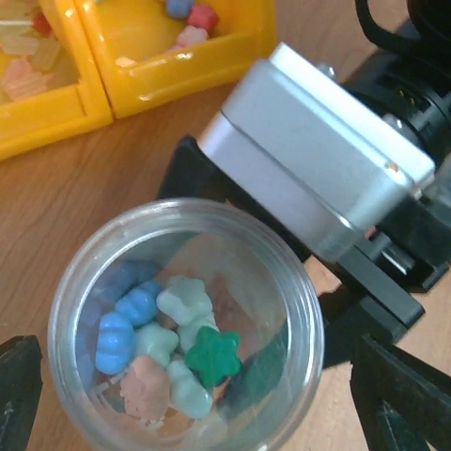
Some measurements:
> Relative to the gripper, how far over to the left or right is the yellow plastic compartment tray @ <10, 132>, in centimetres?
11.0 to the left
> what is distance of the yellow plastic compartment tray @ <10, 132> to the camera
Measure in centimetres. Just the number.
21.7
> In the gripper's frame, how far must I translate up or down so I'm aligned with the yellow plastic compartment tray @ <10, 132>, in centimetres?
3.2 up
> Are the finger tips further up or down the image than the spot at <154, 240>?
down
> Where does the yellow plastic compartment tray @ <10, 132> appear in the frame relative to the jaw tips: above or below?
above
